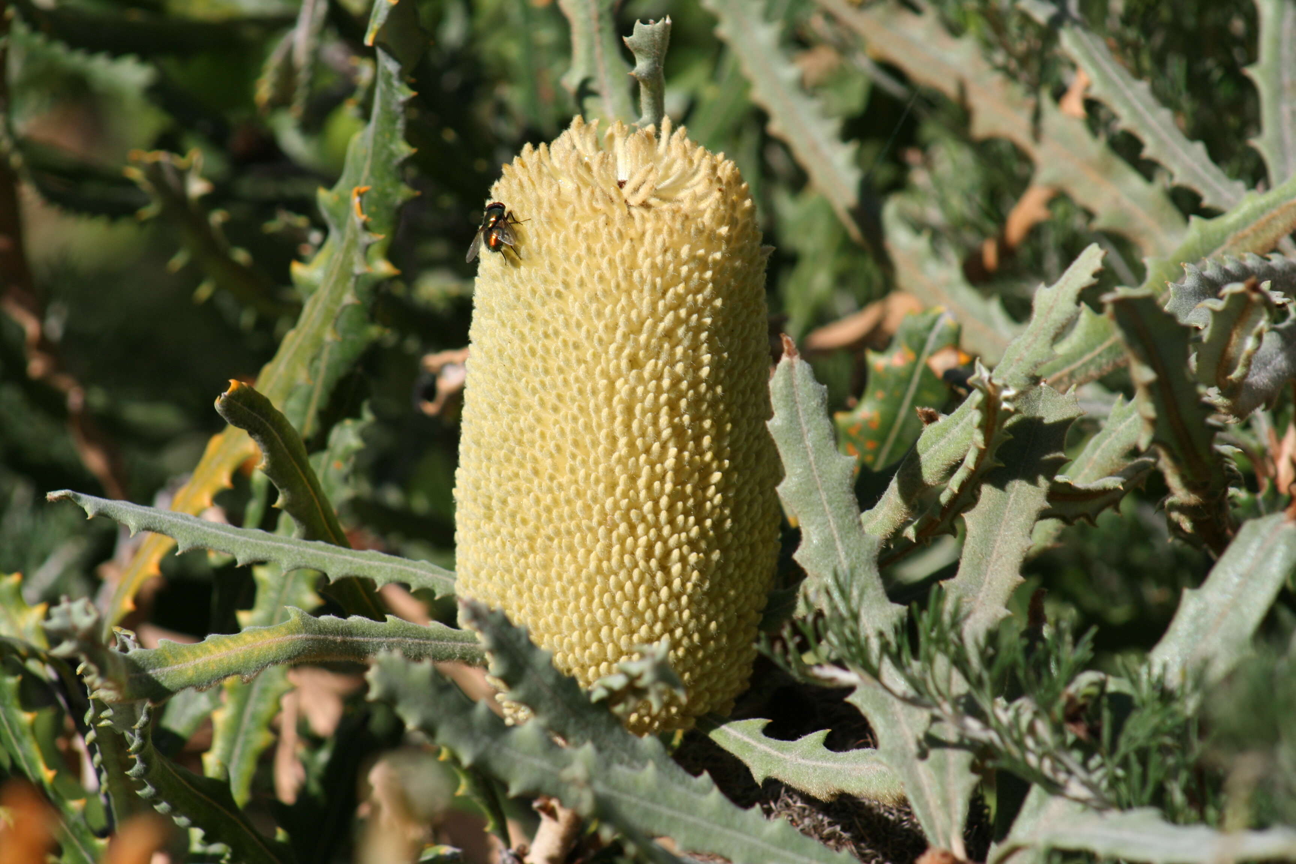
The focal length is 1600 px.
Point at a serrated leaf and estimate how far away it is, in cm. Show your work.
Location: (321, 311)
Endpoints: (114, 622), (405, 0)
Size in the image = √((405 - 114)² + (622 - 0)²) = 687 px
Real size ≈ 17.0 cm
Distance = focal length · real size / size in the image = 1600 · 17.0 / 687 = 39.6 cm
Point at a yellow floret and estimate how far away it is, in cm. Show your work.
Location: (621, 413)
Endpoints: (616, 128), (636, 729)
Size in the image = √((636 - 616)² + (729 - 128)²) = 601 px
Real size ≈ 12.3 cm
Distance = focal length · real size / size in the image = 1600 · 12.3 / 601 = 32.7 cm
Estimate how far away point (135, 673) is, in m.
0.320
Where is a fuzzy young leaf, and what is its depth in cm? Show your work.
Location: (245, 650)
Endpoints: (59, 654), (474, 639)
Size in the image = √((474 - 59)² + (654 - 639)²) = 415 px
Real size ≈ 8.6 cm
Distance = focal length · real size / size in the image = 1600 · 8.6 / 415 = 33.2 cm
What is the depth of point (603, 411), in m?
0.324
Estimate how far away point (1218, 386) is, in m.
0.312
